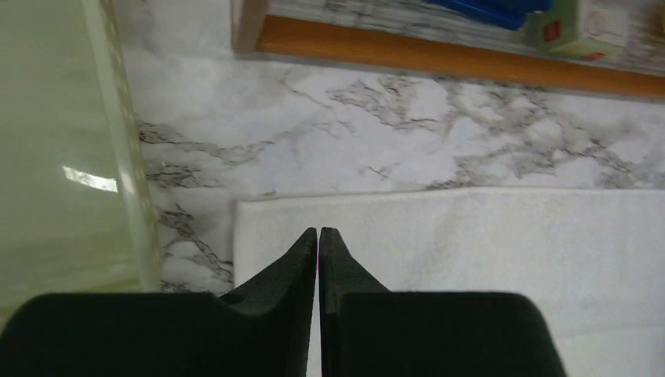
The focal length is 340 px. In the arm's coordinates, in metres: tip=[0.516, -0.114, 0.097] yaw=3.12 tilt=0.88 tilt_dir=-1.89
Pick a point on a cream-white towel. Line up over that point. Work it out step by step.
Cream-white towel: at (564, 247)
Going straight down, the gripper lands at: (280, 214)
Error right in the picture ~ 0.274 m
Error up in the picture ~ -0.043 m
Picture right, in the arm's axes = (cos(yaw), sin(yaw)) = (cos(3.12), sin(3.12)) = (-1.000, 0.022)
Picture up, in the arm's axes = (-sin(yaw), cos(yaw)) = (-0.022, -1.000)
Move = error right * picture right + error up * picture up = 0.274 * (-1.000, 0.022) + (-0.043) * (-0.022, -1.000) = (-0.273, 0.049) m
New position = tip + move = (0.516, -0.114) + (-0.273, 0.049) = (0.243, -0.065) m
Distance to move = sqrt((-0.273)**2 + 0.049**2) = 0.277 m
Lined up already (within 0.02 m)? 0.277 >= 0.02, so no
